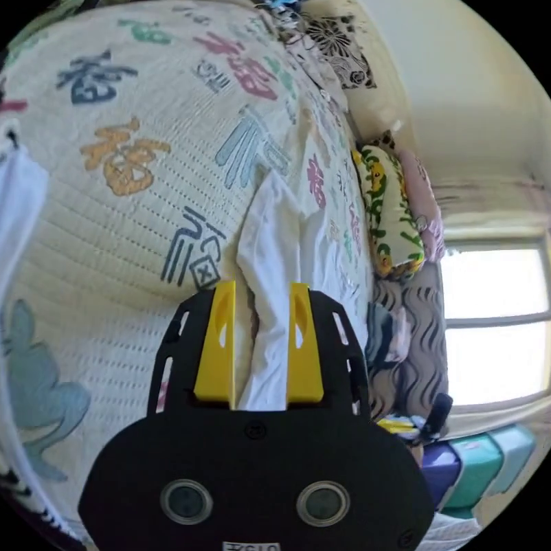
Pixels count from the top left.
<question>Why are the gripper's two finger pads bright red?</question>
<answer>They're yellow, not red.</answer>
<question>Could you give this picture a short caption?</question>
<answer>Gripper holding white cloth over a bed</answer>
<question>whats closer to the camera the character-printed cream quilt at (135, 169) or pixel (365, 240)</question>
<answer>character-printed cream quilt at (135, 169)</answer>
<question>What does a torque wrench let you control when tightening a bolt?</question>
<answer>How much turning force is applied</answer>
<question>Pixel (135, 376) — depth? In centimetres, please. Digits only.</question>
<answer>12.7</answer>
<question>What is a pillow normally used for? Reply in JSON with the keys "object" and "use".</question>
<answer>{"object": "pillow", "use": "supporting the head while resting or sleeping"}</answer>
